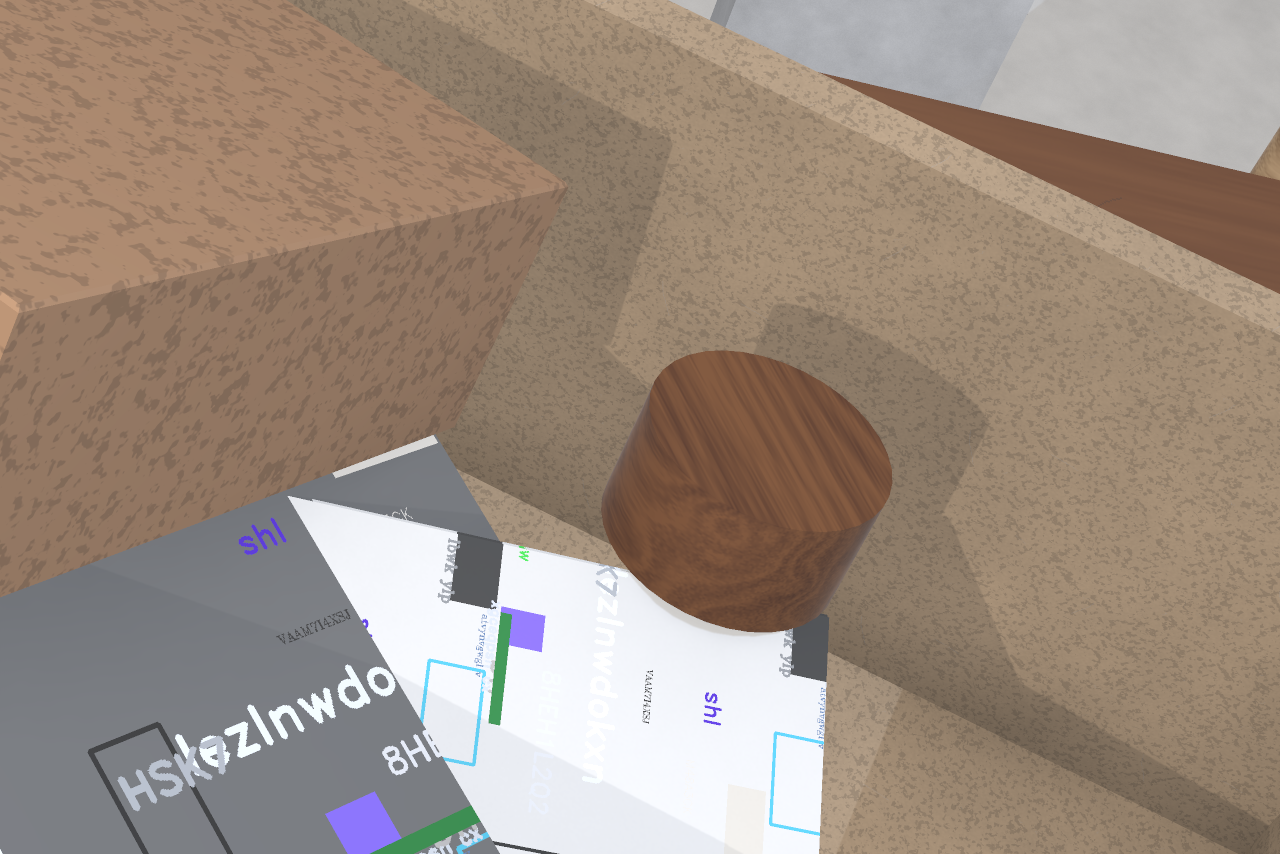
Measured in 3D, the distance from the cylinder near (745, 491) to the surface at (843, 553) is 2.6 cm.
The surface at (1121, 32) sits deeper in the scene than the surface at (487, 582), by 149.5 cm.
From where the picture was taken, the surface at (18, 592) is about 45.9 cm away.
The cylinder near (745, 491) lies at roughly 50.3 cm from the camera.
